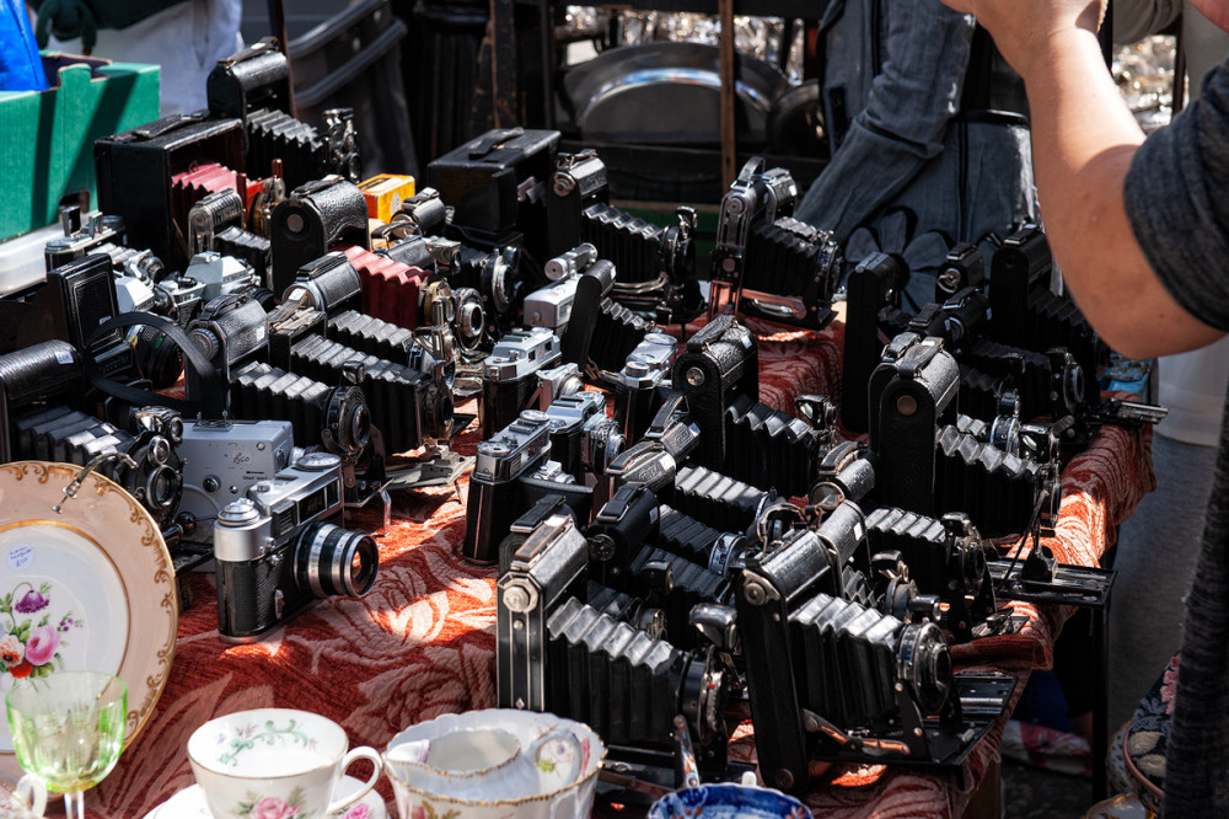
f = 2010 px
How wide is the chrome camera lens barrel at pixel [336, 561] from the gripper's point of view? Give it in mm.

44 mm

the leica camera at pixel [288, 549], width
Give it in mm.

135 mm

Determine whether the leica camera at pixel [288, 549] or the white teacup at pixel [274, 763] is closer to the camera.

The white teacup

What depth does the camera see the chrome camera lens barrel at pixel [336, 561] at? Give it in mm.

1284 mm

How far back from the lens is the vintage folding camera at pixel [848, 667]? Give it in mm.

1146 mm

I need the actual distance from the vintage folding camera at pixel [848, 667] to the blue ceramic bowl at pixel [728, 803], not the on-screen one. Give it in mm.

140 mm

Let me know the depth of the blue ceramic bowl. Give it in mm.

1042 mm

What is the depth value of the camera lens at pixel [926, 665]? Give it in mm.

1136 mm

